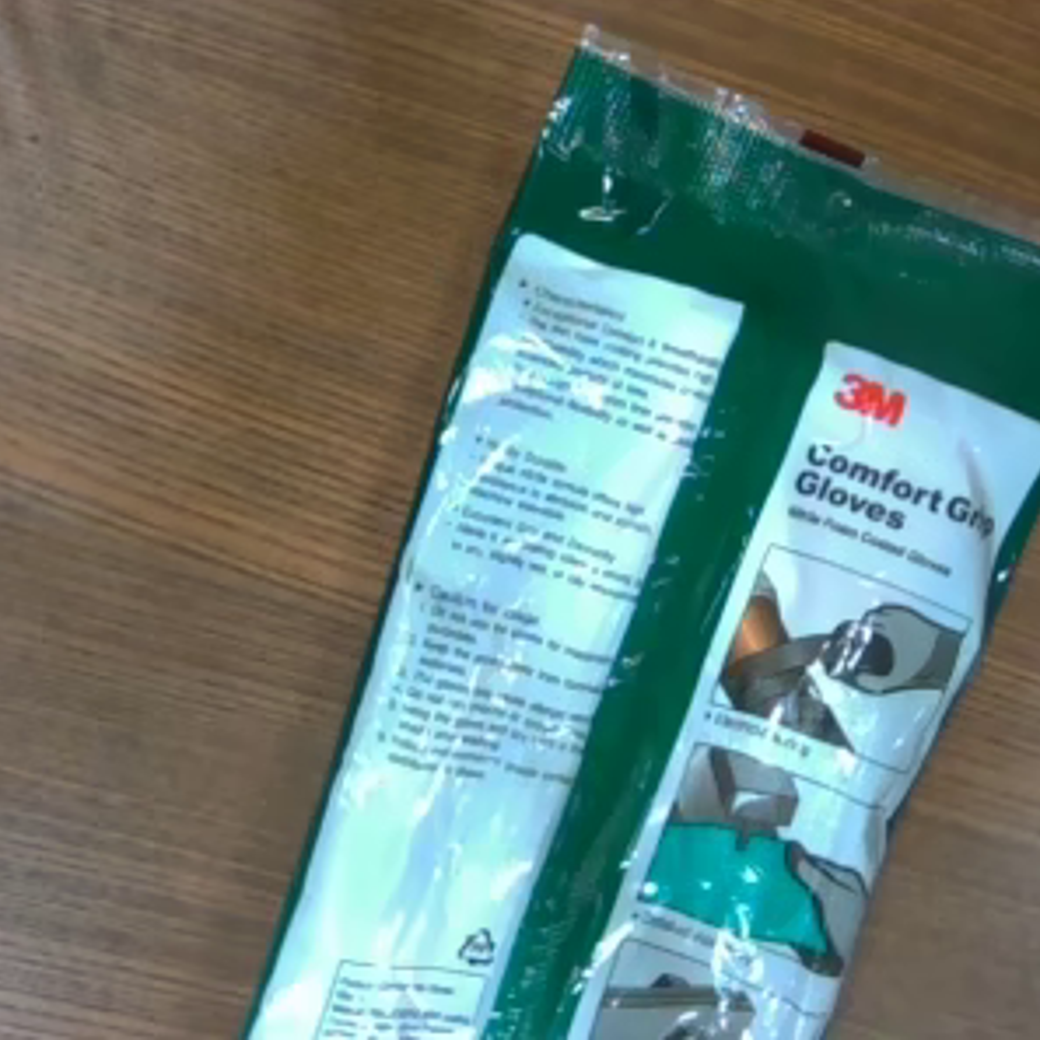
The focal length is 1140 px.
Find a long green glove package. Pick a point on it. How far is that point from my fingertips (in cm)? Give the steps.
Where the fingertips would meet: pixel (592, 813), depth ~ 9.5 cm
Long green glove package: pixel (779, 362), depth ~ 24.7 cm
Forward = object depth - fingertip depth = 24.7 - 9.5 = 15.2 cm
Right of the fingertips ~ 3.9 cm
Down from the fingertips ~ -4.4 cm
Distance = sqrt(forward**2 + right**2 + down**2) = sqrt(15.2**2 + 3.9**2 + (-4.4)**2) = 16.3 cm
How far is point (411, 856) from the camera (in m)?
0.24
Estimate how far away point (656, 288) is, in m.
0.24
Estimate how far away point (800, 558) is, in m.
0.25
